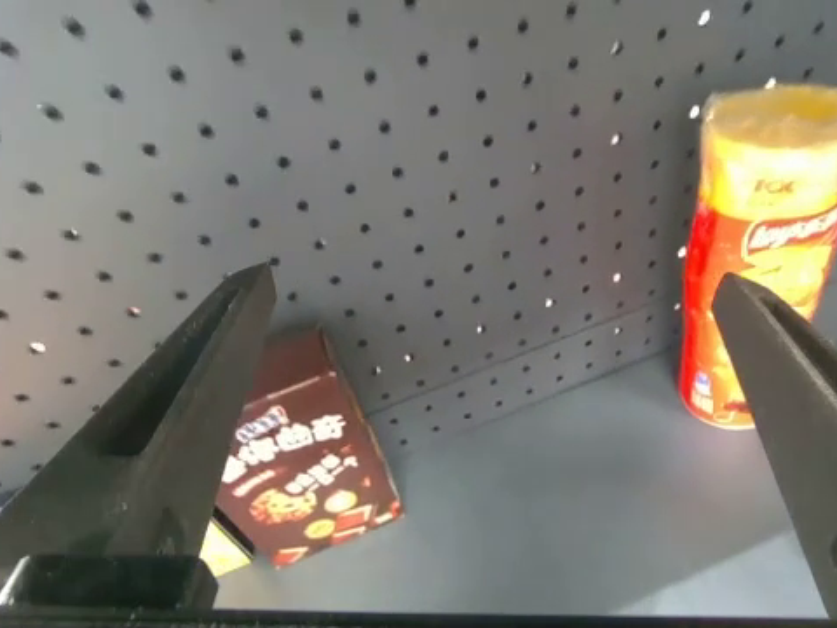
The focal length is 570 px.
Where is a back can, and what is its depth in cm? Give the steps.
Pixel: (762, 262)
Endpoints: (692, 231), (827, 271)
Apparent size = sqrt((827 - 692)**2 + (271 - 231)**2) = 141 px
Physical size ~ 7.9 cm
Distance = focal length * physical size / apparent size = 570 * 7.9 / 141 = 31.9 cm
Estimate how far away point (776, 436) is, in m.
0.11
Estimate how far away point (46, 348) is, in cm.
28.3
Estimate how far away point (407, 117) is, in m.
0.27
